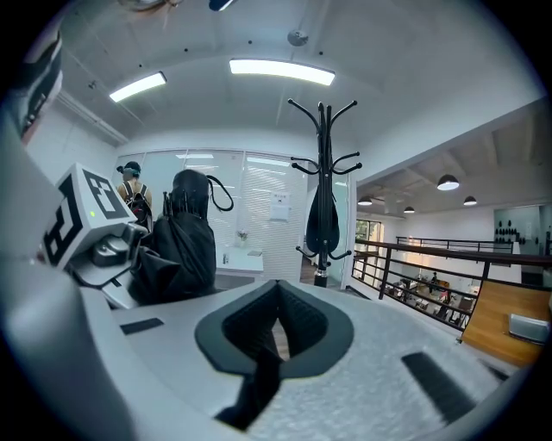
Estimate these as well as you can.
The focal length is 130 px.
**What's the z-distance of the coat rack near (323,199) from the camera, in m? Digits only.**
0.48

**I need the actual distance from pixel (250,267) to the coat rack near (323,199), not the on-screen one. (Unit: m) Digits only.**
0.96

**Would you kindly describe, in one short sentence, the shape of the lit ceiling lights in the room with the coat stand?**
They are long, narrow rectangles.

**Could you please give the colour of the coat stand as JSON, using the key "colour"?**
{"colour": "black"}

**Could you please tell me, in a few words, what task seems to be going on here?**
Handling a folded black umbrella

